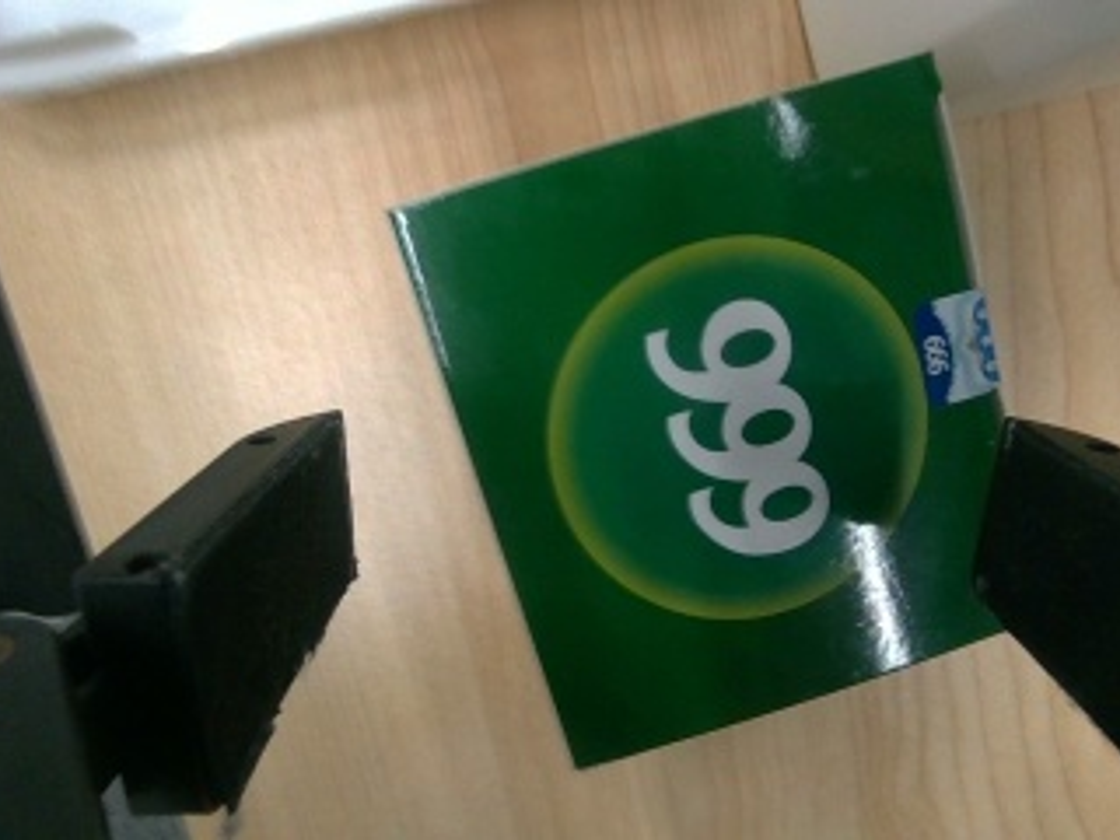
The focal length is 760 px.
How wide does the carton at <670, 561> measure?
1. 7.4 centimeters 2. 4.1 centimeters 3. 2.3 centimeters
1

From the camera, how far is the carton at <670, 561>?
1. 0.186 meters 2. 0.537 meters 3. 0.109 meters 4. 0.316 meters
3

